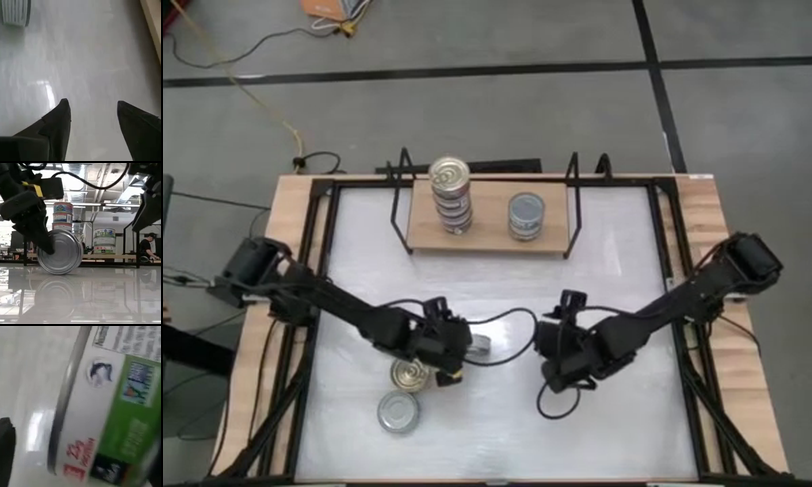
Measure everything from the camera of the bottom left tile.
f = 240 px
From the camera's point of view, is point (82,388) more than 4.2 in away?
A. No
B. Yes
A. No
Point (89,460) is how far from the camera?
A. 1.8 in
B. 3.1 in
B. 3.1 in
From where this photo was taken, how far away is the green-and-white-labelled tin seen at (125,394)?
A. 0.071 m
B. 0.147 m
A. 0.071 m
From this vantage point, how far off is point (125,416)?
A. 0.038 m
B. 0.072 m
B. 0.072 m
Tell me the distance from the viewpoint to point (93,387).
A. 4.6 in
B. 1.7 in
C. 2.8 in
C. 2.8 in
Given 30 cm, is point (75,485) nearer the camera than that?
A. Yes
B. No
A. Yes
